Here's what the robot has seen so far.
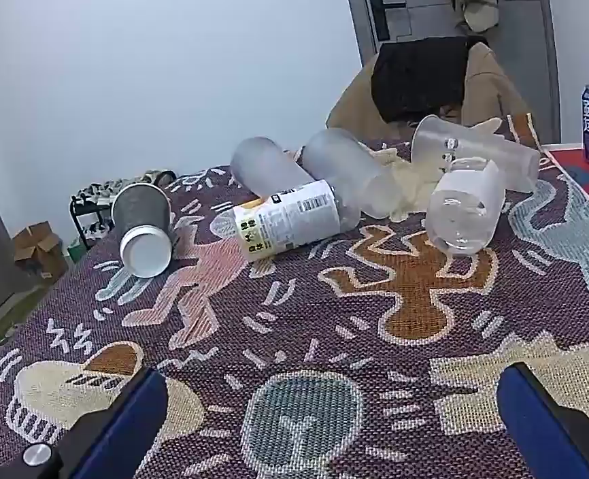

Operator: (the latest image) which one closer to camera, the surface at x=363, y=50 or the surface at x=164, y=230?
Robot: Going with the surface at x=164, y=230.
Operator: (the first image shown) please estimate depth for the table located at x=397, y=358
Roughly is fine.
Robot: The table located at x=397, y=358 sits about 0.28 meters away.
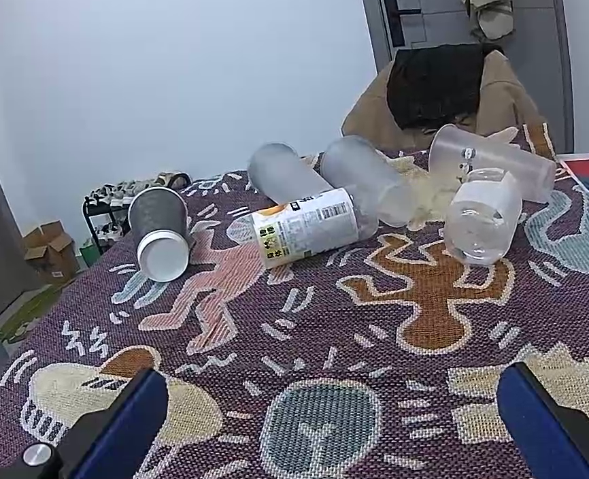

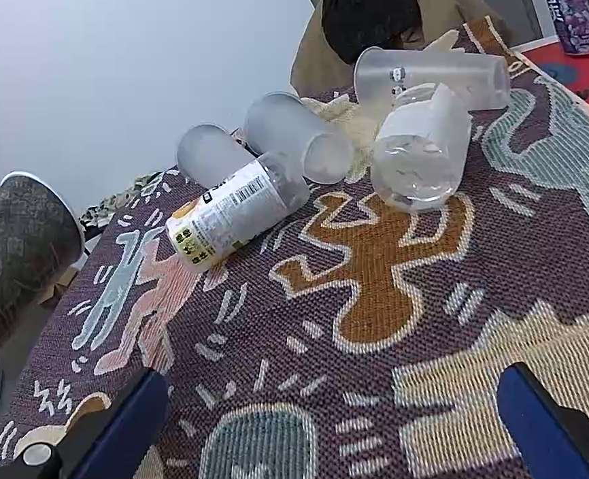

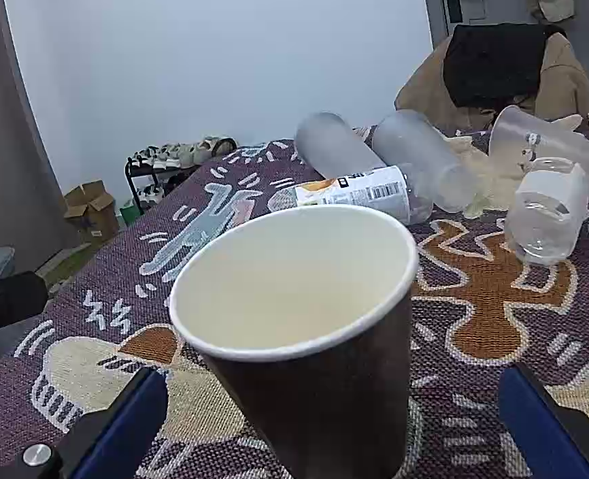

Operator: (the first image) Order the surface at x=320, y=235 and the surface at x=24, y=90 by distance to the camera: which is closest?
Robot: The surface at x=320, y=235 is closest.
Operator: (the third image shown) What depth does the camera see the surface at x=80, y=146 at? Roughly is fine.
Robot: Estimated at 1.99 meters.
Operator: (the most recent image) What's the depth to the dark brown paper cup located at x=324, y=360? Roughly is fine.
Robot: Roughly 0.11 meters from the viewpoint.
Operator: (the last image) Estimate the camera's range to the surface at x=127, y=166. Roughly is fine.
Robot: Roughly 2.19 meters from the viewpoint.
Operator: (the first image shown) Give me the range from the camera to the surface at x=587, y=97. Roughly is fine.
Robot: It's 0.45 meters away.
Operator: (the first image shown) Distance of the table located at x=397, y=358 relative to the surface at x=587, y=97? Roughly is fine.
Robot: It's about 0.47 meters.
